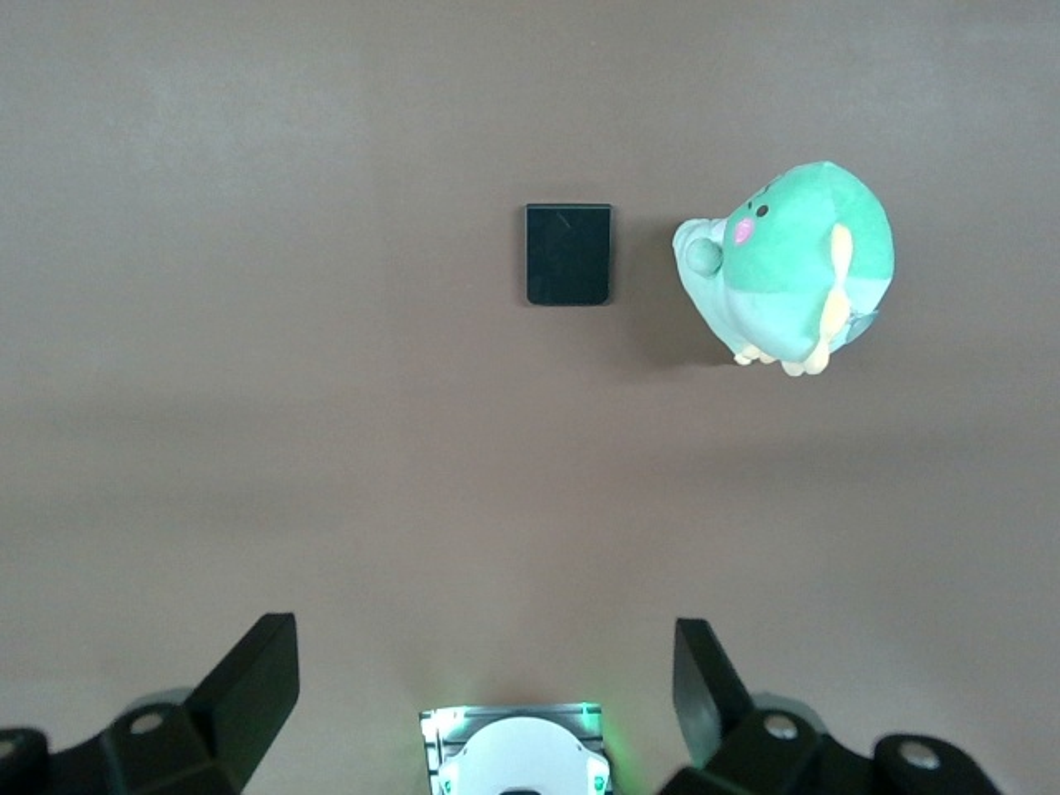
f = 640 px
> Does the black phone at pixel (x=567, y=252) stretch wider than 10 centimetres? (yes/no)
No.
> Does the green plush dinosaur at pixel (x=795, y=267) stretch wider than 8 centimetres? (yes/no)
Yes.
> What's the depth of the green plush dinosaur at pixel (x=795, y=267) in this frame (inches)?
15.3
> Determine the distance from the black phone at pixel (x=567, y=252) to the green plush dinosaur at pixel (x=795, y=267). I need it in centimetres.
21.4
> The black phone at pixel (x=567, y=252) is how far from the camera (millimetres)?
551
